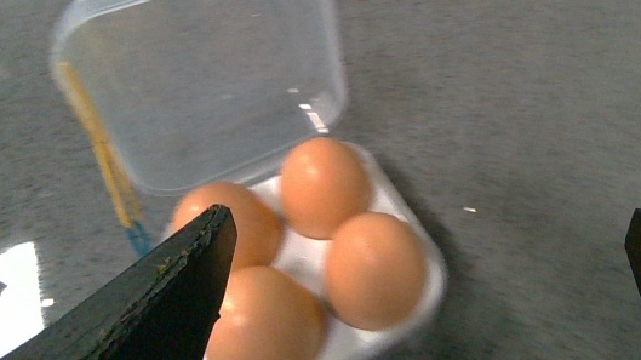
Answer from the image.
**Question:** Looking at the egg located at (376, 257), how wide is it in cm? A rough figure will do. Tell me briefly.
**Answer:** The egg located at (376, 257): about 4 cm.

